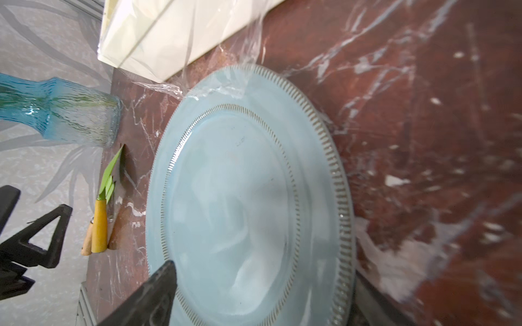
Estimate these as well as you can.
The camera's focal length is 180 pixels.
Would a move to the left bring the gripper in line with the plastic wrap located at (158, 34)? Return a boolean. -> True
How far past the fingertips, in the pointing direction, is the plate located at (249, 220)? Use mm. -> 37 millimetres.
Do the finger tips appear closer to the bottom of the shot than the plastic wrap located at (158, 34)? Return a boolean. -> True.
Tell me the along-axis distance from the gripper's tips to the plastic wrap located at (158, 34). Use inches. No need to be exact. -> 6 inches.
